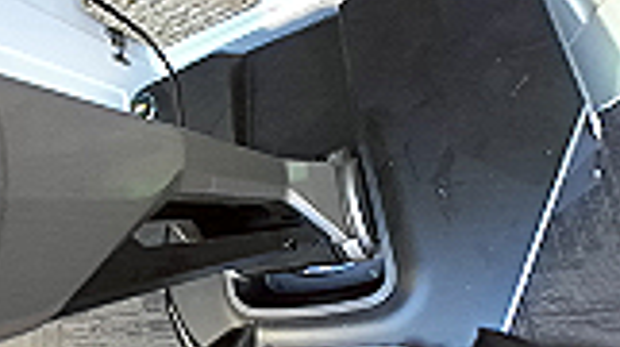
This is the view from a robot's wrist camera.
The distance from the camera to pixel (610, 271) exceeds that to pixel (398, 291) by nineteen centimetres.
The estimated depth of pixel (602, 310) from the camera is fifty-six centimetres.
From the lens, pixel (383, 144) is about forty-two centimetres away.
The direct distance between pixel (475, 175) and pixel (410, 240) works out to ten centimetres.
